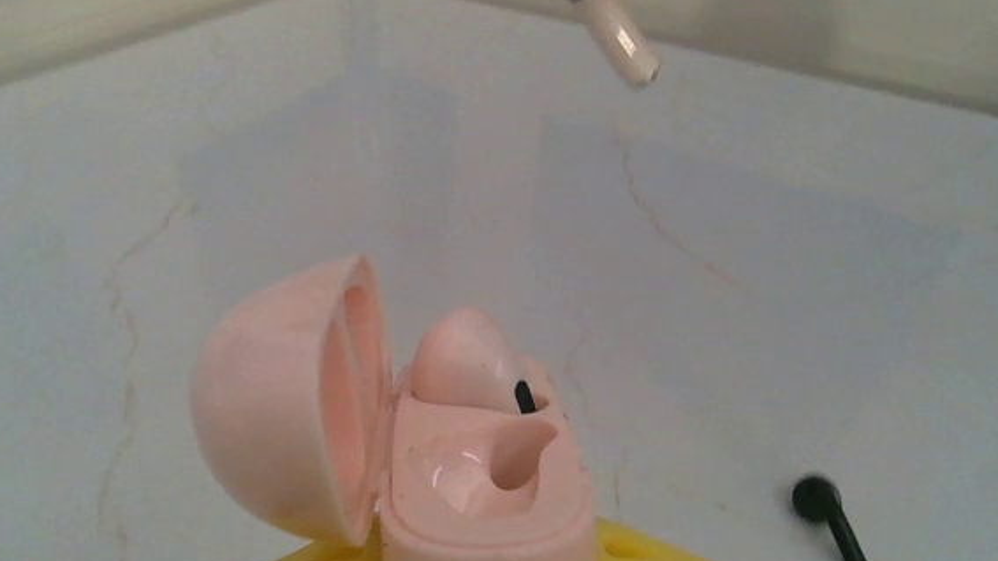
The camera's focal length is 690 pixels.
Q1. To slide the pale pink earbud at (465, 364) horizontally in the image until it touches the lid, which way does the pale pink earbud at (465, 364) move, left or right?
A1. Left.

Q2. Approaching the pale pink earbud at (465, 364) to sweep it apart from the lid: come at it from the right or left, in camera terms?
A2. Left.

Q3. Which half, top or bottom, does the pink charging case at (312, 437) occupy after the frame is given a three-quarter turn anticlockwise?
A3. Top.

